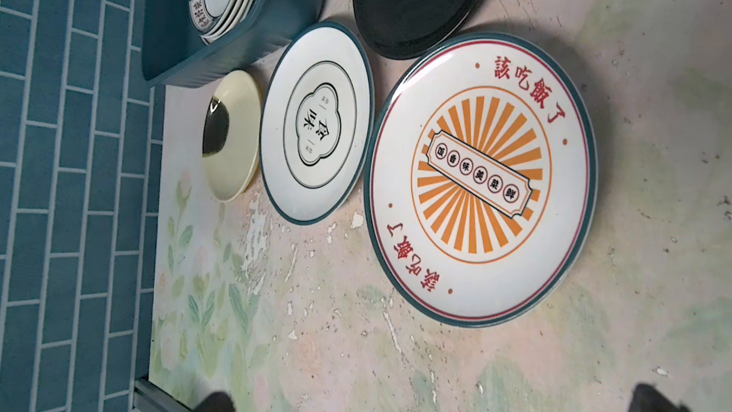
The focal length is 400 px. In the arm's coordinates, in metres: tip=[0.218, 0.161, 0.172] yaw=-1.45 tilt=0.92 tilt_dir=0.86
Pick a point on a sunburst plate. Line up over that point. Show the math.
Sunburst plate: pixel (481, 176)
Where the gripper would land: (620, 317)
Error right in the picture ≈ -0.079 m
Error up in the picture ≈ 0.079 m
Picture right, in the arm's axes = (cos(yaw), sin(yaw)) = (cos(-1.45), sin(-1.45)) = (0.121, -0.993)
Picture up, in the arm's axes = (-sin(yaw), cos(yaw)) = (0.993, 0.121)
Move = error right * picture right + error up * picture up = -0.079 * (0.121, -0.993) + 0.079 * (0.993, 0.121) = (0.069, 0.088) m
New position = tip + move = (0.218, 0.161) + (0.069, 0.088) = (0.287, 0.249) m
Length of the move = sqrt(0.069^2 + 0.088^2) = 0.112 m
Lined up before moving (within 0.02 m)? 0.112 >= 0.02, so no
